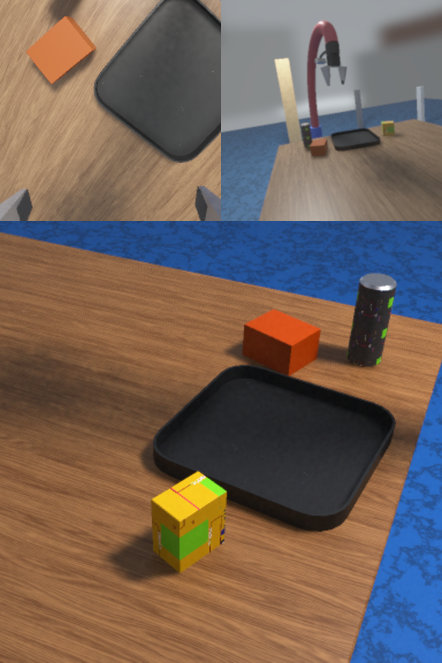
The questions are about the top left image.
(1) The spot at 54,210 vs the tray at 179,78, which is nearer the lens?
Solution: The tray at 179,78 is closest.
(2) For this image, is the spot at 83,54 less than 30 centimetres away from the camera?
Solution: Nope.
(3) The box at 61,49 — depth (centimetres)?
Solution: It's about 39.2 centimetres away.
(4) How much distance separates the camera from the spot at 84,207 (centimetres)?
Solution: Looks like 55.3 centimetres.
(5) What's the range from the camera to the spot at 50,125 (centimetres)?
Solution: Maybe 49.4 centimetres.
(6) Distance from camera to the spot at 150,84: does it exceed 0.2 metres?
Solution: Yep.
